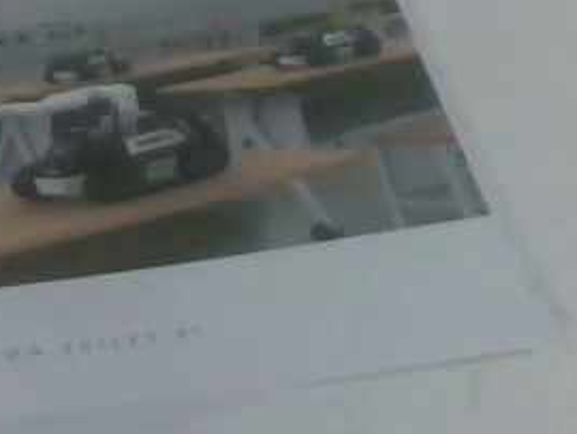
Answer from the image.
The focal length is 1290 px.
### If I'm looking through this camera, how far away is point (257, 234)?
About 354 millimeters.

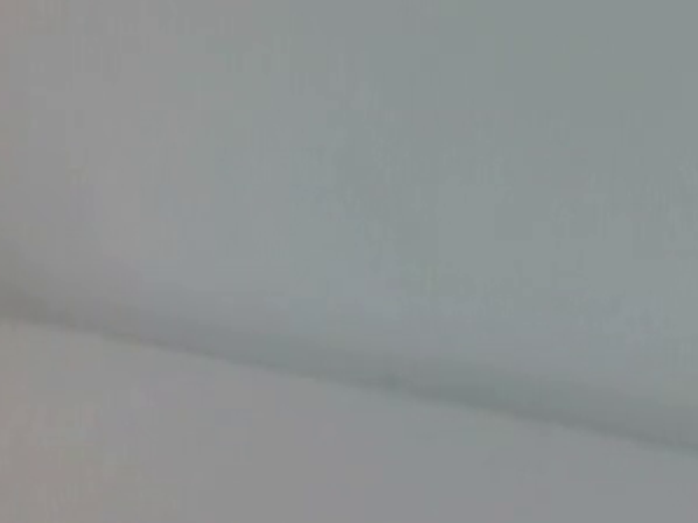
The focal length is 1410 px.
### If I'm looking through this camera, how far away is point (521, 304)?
About 619 millimeters.

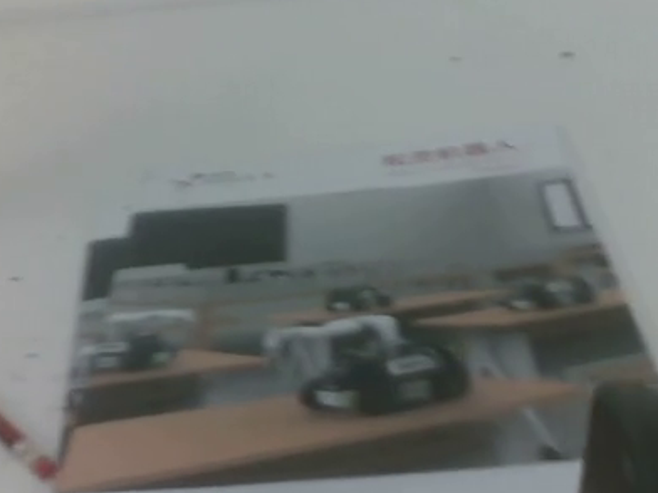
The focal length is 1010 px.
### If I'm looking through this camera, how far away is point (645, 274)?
About 431 millimeters.

